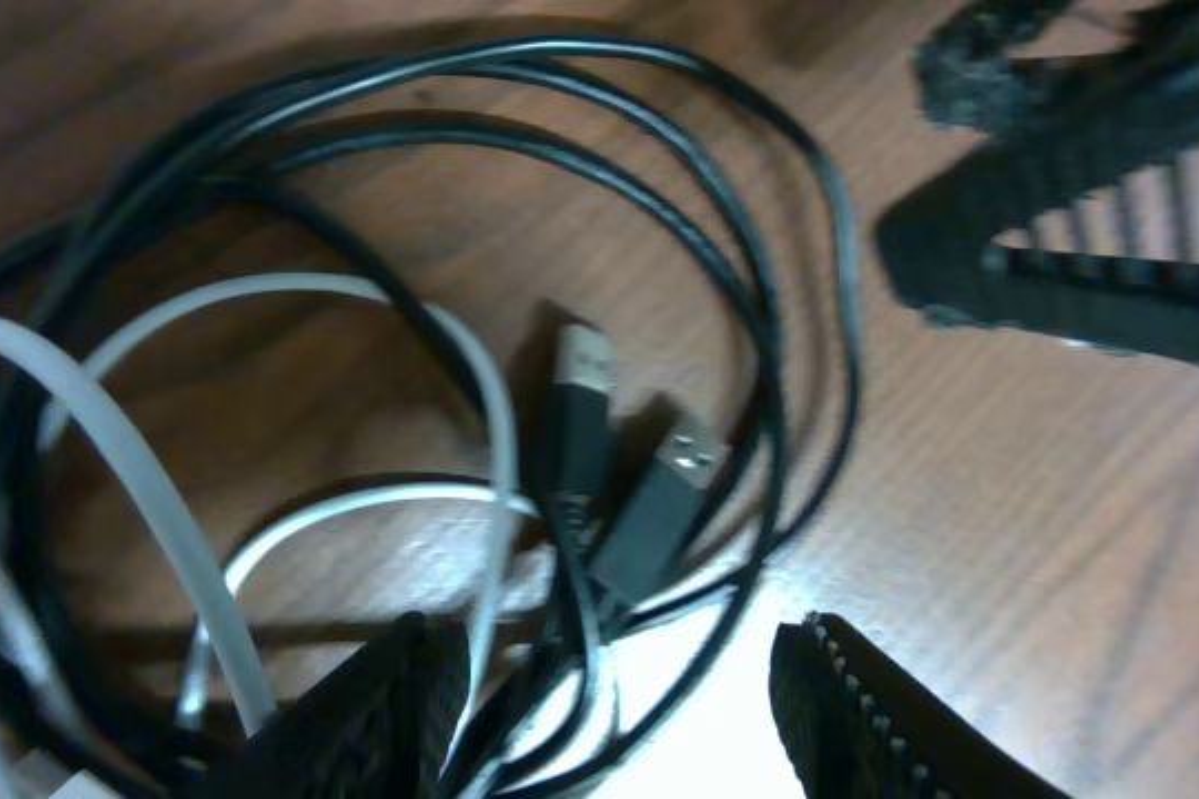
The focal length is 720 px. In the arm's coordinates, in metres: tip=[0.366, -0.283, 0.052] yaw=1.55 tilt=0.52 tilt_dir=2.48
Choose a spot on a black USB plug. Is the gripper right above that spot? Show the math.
Black USB plug: at (645, 542)
Spot straight below the gripper: (525, 549)
Error right in the image ≈ 0.022 m
Error up in the image ≈ 0.003 m
Image right, in the arm's axes = (cos(yaw), sin(yaw)) = (cos(1.55), sin(1.55)) = (0.021, 1.000)
Image up, in the arm's axes = (-sin(yaw), cos(yaw)) = (-1.000, 0.021)
Move = error right · image right + error up · image up = 0.022 · (0.021, 1.000) + 0.003 · (-1.000, 0.021) = (-0.003, 0.022) m
Target = tip + move = (0.366, -0.283) + (-0.003, 0.022) = (0.363, -0.261) m
Length of the move = √((-0.003)² + 0.022²) = 0.022 m
Lined up (within 0.02 m)? 0.022 ≥ 0.02, so no
